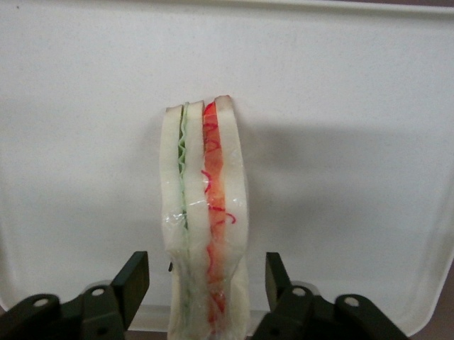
nearest to the jaws — the cream-beige rectangular tray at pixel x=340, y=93 or the white-bread sandwich wedge?
Answer: The white-bread sandwich wedge.
